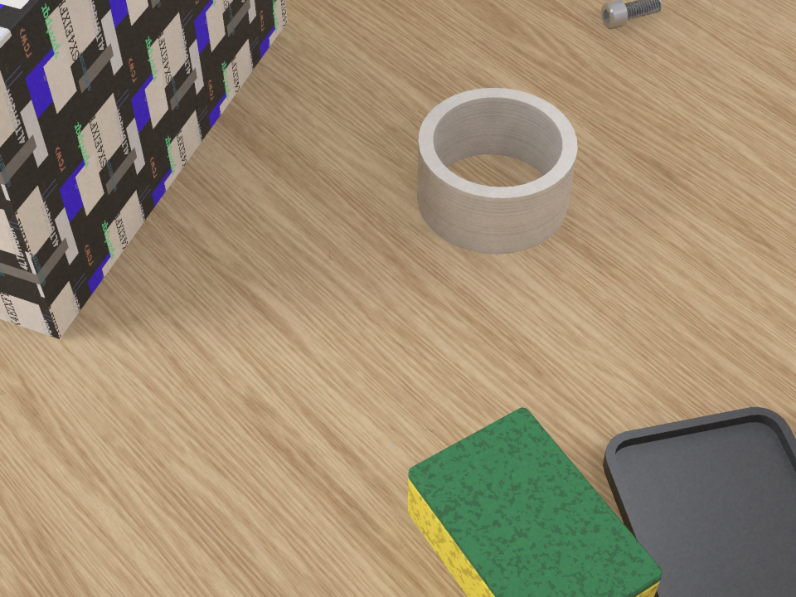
Q1. How far is pixel <332, 475> located from the bolt at <627, 12> (inches)?
A1. ~16.1 in

Q2. How far is the bolt at <627, 12> from where the picture was taken (inches)?
A2. ~32.8 in

Q3. Guess how far pixel <378, 389> is from the lens. Use inches.
A3. ~25.6 in

Q4. Could you estimate how far pixel <25, 414> is from the camera (inches)?
A4. ~25.2 in

Q5. Compute the depth of pixel <332, 475> in camera coordinates. Use inches.
A5. ~24.3 in

Q6. Distance from pixel <378, 389> to pixel <302, 141> (inches)?
A6. ~7.9 in

Q7. If I drew a straight line from pixel <25, 414> to pixel <298, 452>, how long would it be (inches)?
A7. ~5.9 in

